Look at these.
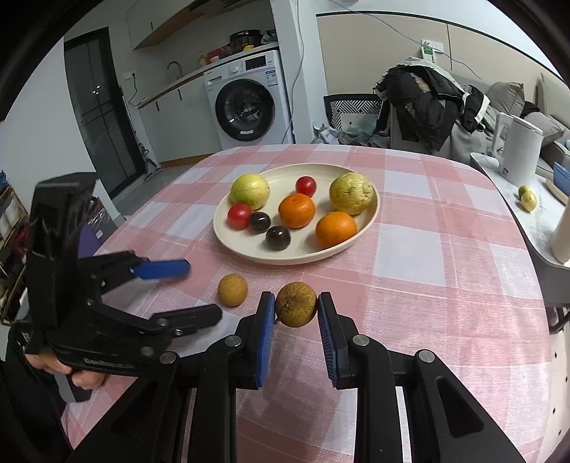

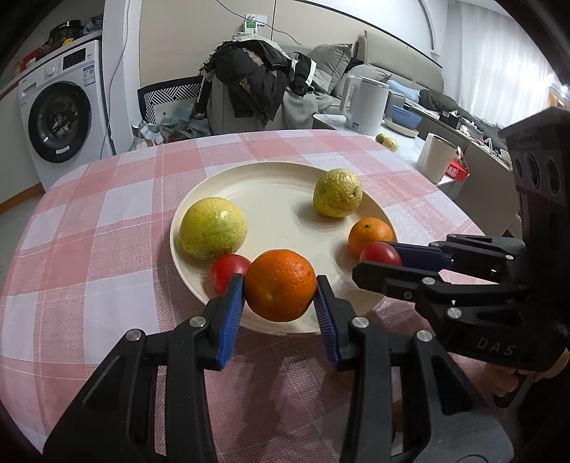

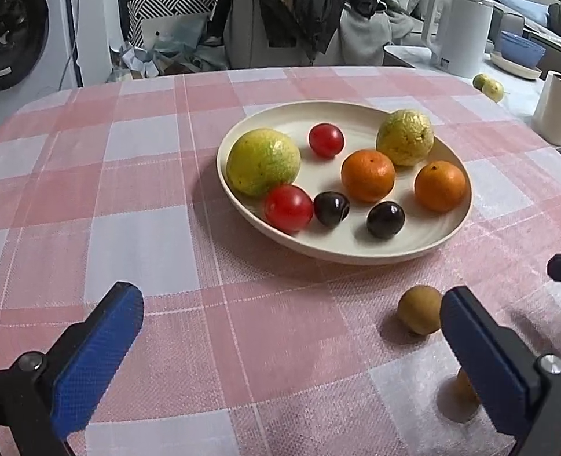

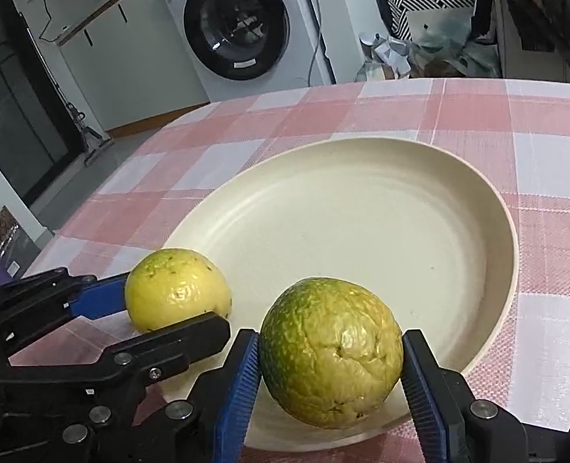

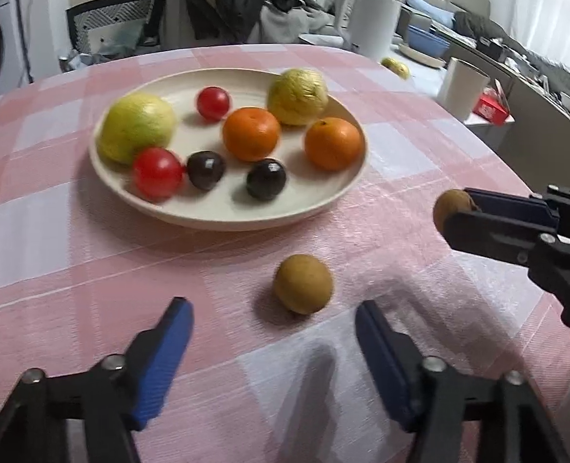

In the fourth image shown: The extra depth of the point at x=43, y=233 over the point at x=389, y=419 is 1.37 meters.
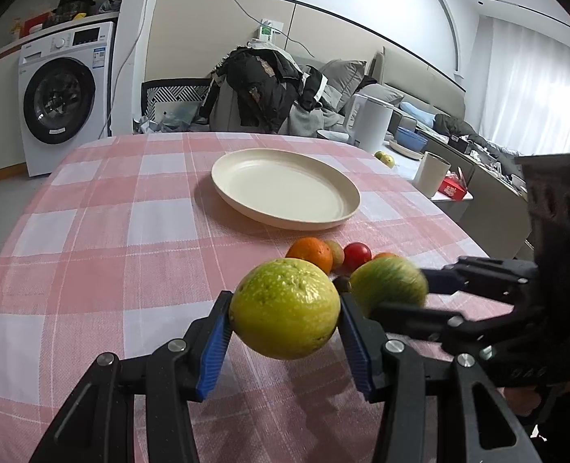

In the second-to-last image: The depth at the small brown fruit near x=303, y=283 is 0.13 meters.
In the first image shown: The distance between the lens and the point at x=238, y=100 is 1.32 meters.
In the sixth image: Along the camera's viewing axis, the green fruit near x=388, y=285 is 0.14 meters out.
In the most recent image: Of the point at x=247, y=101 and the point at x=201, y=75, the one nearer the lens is the point at x=247, y=101.
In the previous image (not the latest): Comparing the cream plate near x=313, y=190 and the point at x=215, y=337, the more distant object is the cream plate near x=313, y=190.
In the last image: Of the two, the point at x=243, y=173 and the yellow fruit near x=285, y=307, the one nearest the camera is the yellow fruit near x=285, y=307.
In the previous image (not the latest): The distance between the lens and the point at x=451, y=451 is 0.04 meters.
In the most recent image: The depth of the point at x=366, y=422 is 0.13 meters.
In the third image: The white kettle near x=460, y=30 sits 0.70 meters from the camera.
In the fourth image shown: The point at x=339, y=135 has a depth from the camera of 0.31 meters.
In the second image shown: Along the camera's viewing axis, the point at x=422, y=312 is 0.09 meters out.
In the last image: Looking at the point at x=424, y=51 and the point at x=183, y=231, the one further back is the point at x=424, y=51.
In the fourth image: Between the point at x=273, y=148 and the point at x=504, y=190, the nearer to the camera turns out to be the point at x=504, y=190.
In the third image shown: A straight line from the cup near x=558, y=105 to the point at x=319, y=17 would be 0.76 meters long.
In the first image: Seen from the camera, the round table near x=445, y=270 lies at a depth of 0.18 meters.
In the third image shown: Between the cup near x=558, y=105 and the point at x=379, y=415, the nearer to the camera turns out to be the point at x=379, y=415.
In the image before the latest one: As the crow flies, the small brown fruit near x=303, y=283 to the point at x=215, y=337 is 0.05 meters.
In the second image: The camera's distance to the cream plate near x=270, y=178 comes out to 0.25 meters.
